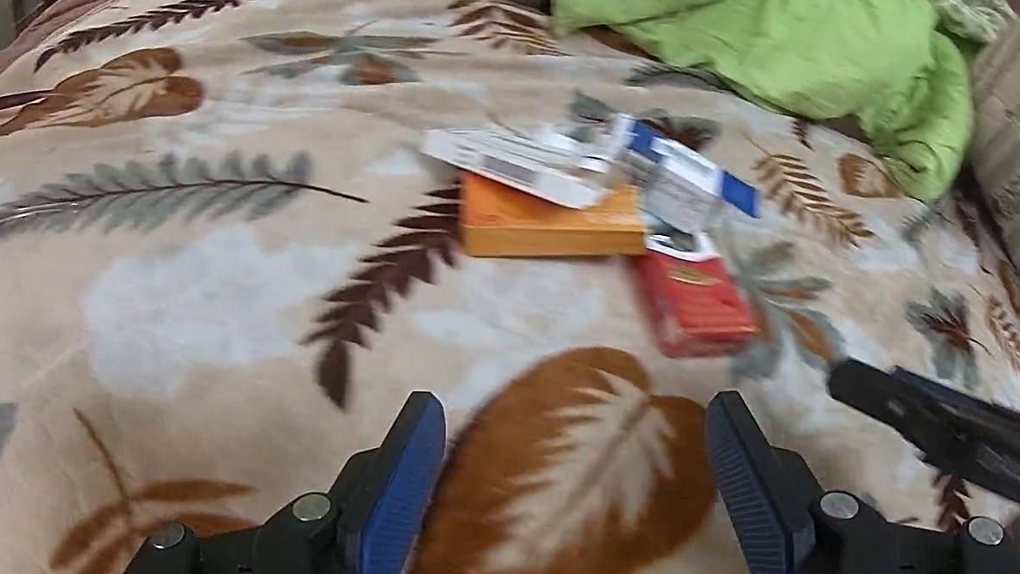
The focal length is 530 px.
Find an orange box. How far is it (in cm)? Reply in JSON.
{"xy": [503, 221], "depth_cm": 27.0}
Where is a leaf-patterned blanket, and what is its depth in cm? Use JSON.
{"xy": [218, 271], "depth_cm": 20.6}
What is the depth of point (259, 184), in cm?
24.9
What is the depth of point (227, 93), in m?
0.285
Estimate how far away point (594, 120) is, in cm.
41.9
